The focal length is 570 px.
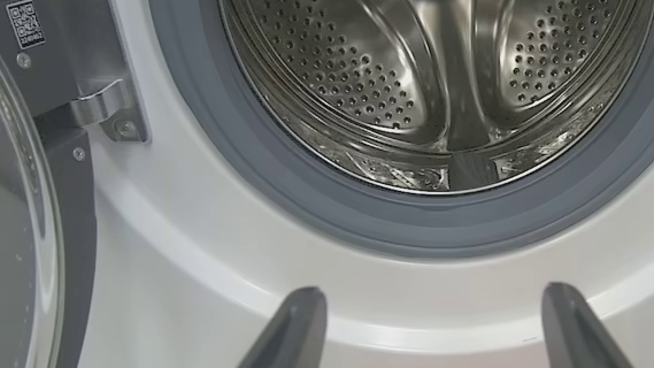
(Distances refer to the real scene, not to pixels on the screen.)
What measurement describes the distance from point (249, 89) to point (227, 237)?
0.107 metres

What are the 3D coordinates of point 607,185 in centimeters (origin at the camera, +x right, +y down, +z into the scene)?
(18.8, 0.1, 35.0)

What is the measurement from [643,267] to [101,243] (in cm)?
38.4

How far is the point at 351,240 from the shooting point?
40.4 centimetres

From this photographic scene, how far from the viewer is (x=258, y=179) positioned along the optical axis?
1.281 feet

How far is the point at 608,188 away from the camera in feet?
1.150

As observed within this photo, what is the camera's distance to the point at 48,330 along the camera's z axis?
0.230 meters

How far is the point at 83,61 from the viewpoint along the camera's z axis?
1.098 ft

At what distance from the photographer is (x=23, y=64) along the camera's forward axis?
0.297 metres

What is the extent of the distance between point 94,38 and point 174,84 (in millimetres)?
48

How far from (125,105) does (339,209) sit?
0.148 metres

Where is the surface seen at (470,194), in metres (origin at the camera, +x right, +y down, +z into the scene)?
(0.106, 0.008, 0.402)

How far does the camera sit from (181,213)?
0.412m

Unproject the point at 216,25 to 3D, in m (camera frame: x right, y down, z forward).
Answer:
(-0.064, -0.096, 0.360)

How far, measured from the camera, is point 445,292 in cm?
41.8

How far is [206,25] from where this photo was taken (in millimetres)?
351

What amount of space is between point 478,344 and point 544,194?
0.133 metres

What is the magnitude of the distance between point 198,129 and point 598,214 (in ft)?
0.903
